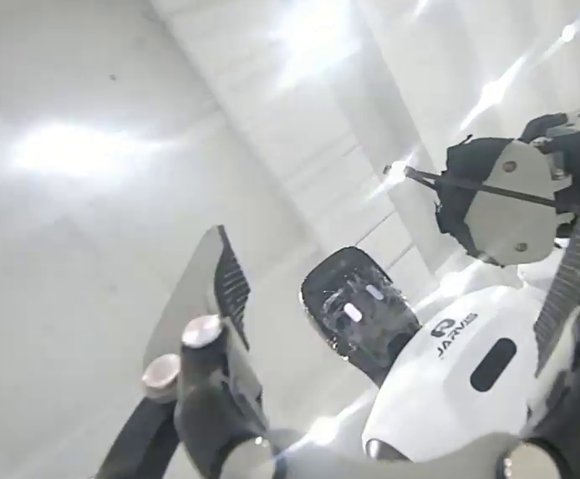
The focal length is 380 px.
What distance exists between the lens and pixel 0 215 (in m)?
3.822

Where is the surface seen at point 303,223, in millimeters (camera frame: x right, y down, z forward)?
(214, -202, 4580)

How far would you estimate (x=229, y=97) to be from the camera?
426.1 cm

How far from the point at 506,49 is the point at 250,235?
15.399 feet

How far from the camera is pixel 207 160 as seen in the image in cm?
421.0

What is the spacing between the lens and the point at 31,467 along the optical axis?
342.6 centimetres

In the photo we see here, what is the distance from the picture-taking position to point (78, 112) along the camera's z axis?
3880mm

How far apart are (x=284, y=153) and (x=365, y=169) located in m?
1.093

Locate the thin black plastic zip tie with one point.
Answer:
(479, 189)

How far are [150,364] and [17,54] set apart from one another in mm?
4489

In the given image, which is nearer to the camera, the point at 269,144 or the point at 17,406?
the point at 17,406

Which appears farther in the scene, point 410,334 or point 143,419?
point 410,334

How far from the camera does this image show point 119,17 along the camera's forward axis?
12.666 feet

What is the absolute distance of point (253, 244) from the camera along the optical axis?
14.583 ft

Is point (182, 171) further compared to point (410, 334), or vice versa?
point (182, 171)

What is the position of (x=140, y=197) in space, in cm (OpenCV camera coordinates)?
(-134.2, -42.8, 409.1)

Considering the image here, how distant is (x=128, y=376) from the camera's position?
3.565m

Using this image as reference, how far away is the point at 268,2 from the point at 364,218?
2.795 metres
